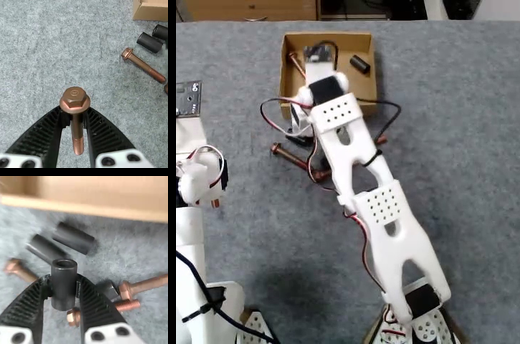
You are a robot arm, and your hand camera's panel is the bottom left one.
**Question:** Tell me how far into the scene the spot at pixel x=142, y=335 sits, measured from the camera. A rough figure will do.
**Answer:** about 183 millimeters

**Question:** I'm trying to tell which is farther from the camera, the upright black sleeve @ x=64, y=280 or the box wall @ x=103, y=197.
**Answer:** the box wall

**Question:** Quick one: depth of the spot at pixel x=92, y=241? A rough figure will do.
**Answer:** about 141 millimeters

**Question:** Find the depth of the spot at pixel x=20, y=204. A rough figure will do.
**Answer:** about 112 millimeters

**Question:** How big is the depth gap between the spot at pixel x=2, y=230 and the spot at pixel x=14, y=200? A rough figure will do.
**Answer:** about 45 millimeters

